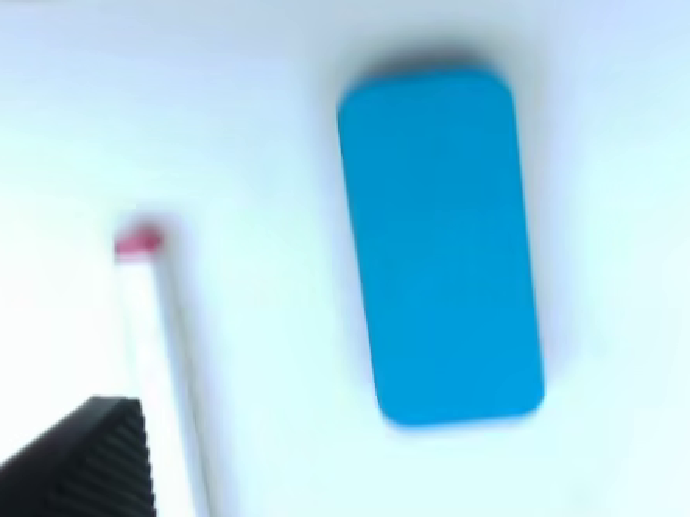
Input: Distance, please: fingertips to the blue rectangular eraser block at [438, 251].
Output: about 14.1 cm
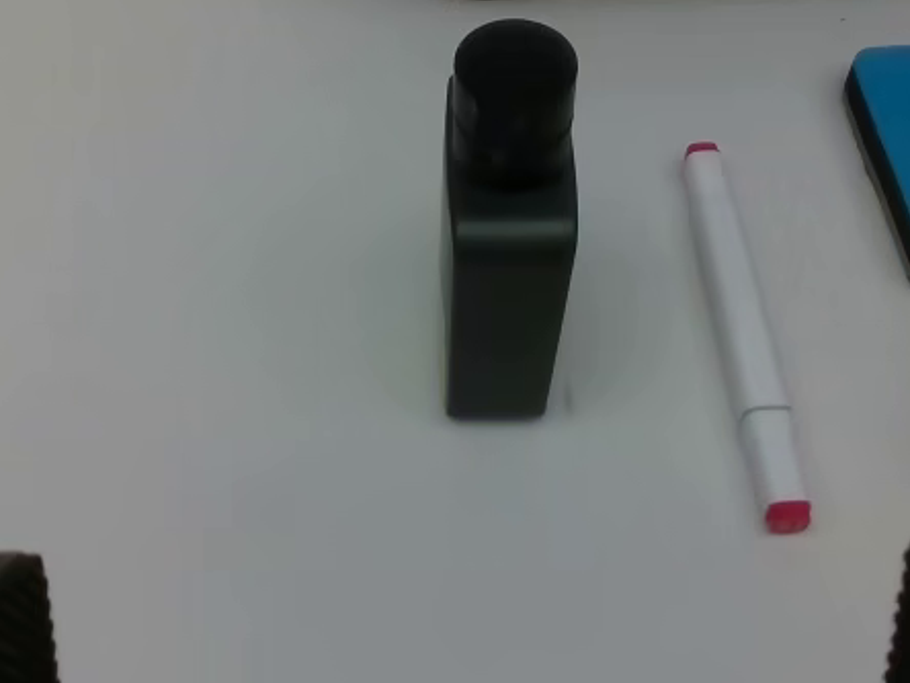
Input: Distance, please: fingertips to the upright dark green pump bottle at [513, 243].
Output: about 21.3 cm
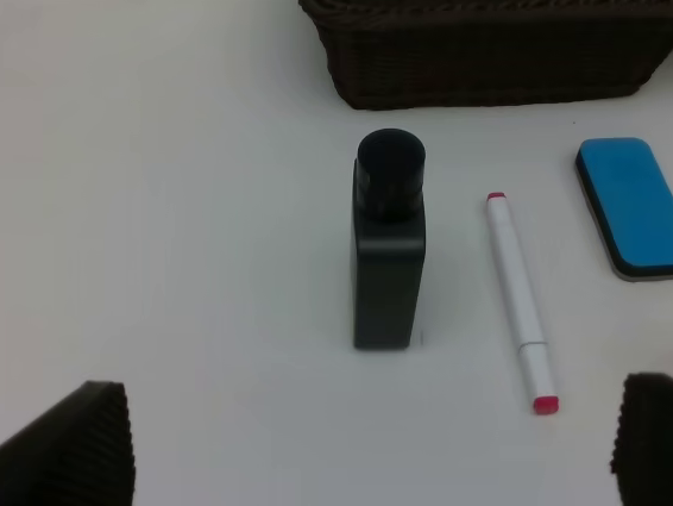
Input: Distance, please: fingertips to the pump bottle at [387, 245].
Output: about 22.5 cm
